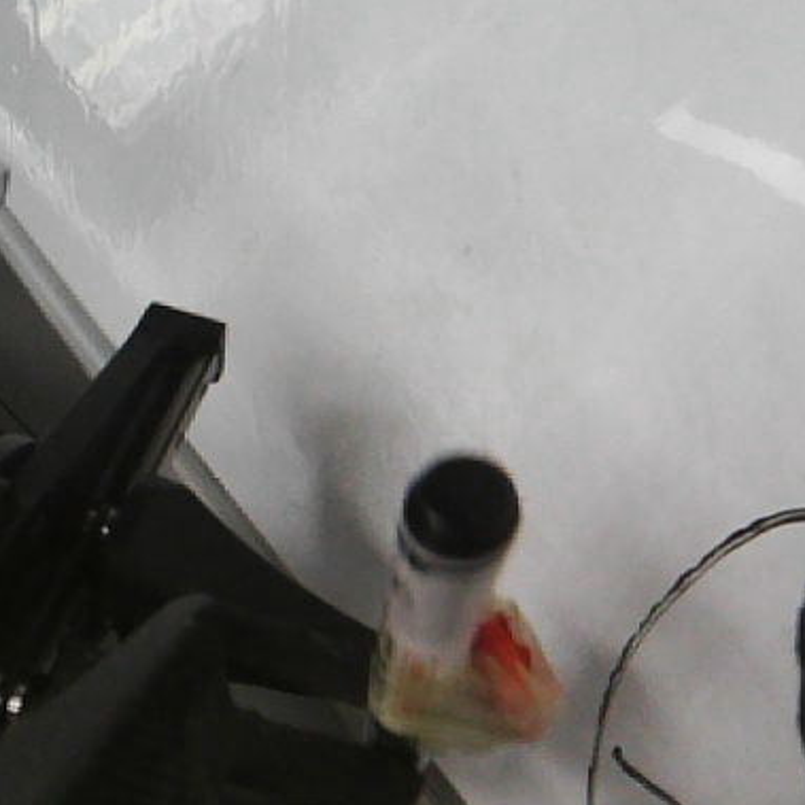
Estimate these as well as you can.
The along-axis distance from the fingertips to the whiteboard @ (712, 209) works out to 4.9 inches.
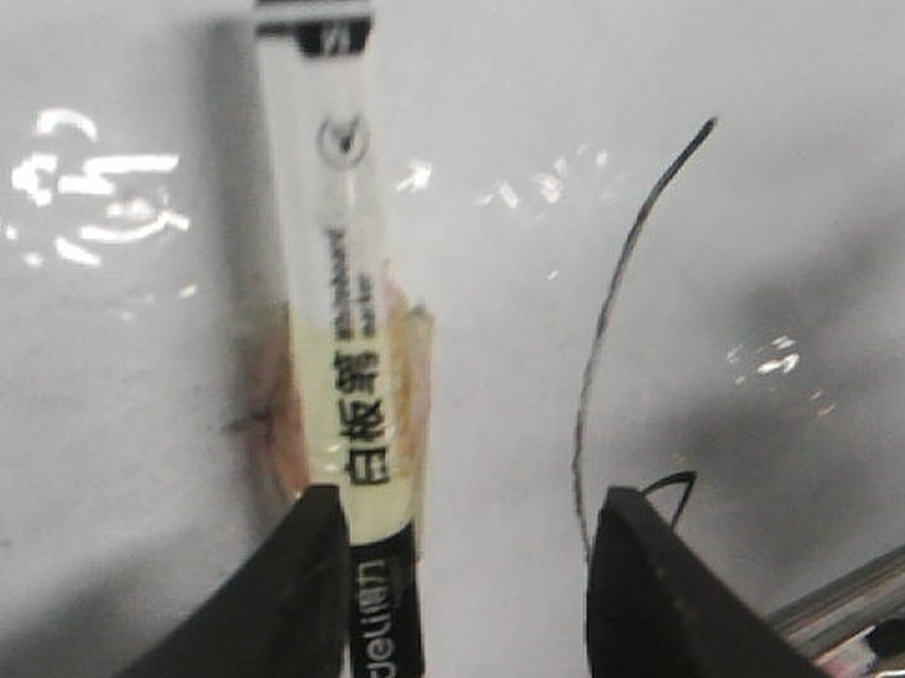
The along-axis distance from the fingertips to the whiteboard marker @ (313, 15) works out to 1.0 inches.
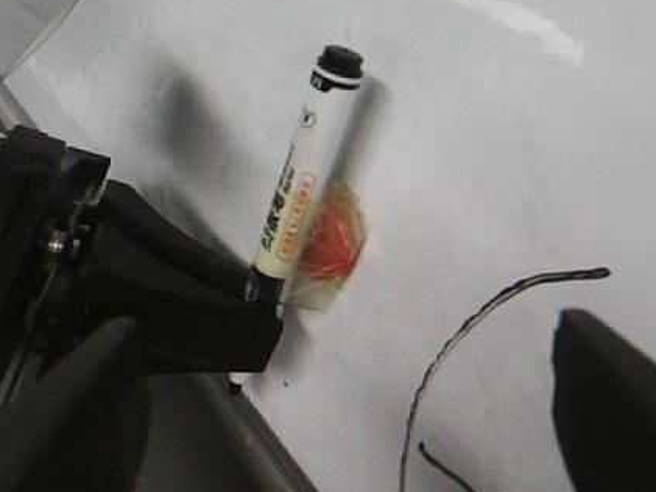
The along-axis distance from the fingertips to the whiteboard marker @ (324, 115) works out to 5.0 inches.
